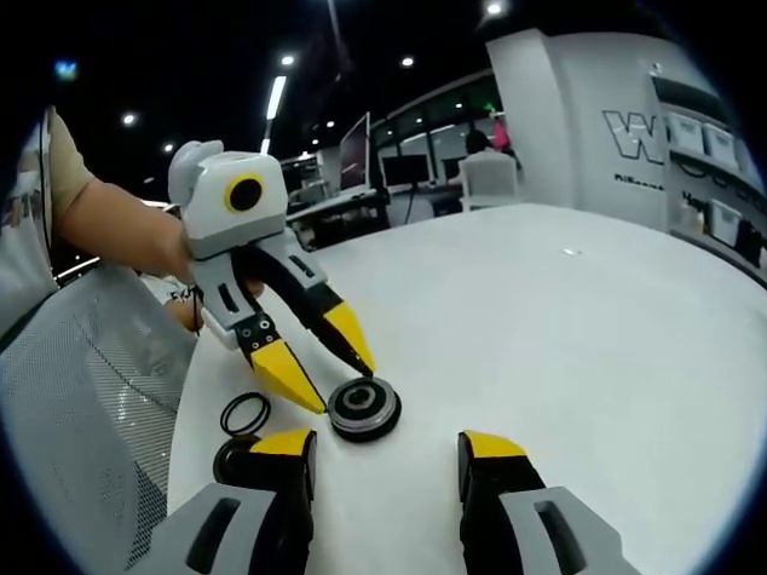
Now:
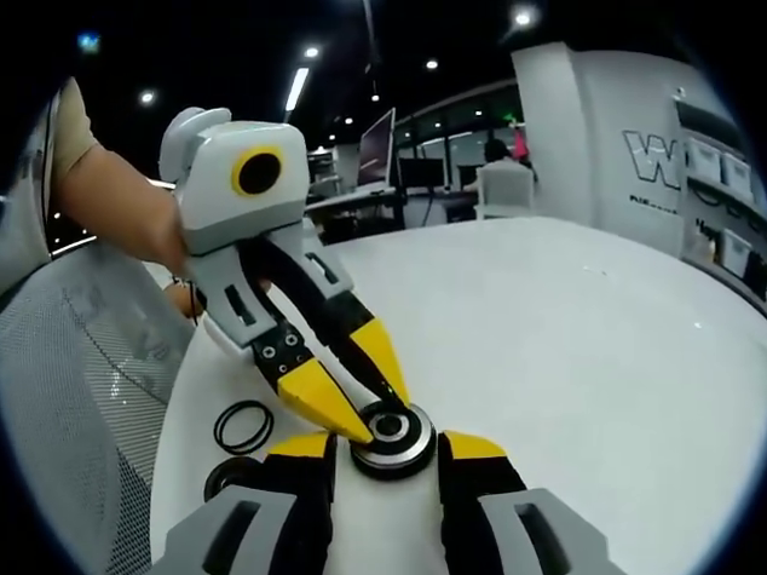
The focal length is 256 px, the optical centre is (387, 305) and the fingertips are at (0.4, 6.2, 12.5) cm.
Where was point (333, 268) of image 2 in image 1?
[310, 265]
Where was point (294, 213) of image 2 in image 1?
[276, 225]
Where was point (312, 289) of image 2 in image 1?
[294, 283]
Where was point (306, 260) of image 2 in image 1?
[289, 261]
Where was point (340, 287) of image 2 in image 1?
[316, 279]
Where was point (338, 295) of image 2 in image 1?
[314, 286]
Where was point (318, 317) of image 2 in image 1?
[300, 306]
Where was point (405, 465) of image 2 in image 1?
[374, 428]
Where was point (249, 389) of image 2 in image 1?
[249, 383]
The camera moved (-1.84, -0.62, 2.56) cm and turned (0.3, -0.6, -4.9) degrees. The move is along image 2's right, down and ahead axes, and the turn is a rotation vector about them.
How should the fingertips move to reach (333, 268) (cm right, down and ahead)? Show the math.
Same point in image 1: (310, 265)
Lens distortion: too large to triangulate
Estimated depth ≈ 14.0 cm
Right of the camera ≈ -3.1 cm
Down from the camera ≈ -2.1 cm
Offset = (right, down, depth) - fingertips = (-3.1, -2.1, 14.0) - (0.4, 6.2, 12.5) = (-3.5, -8.3, 1.5) cm
Is that point where the fingertips would close? no
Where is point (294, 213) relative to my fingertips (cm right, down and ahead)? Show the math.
Same point in image 1: (276, 225)
Lens distortion: too large to triangulate
Estimated depth ≈ 13.4 cm
Right of the camera ≈ -5.4 cm
Down from the camera ≈ -5.3 cm
Offset = (right, down, depth) - fingertips = (-5.4, -5.3, 13.4) - (0.4, 6.2, 12.5) = (-5.8, -11.5, 0.9) cm
Is that point where the fingertips would close? no
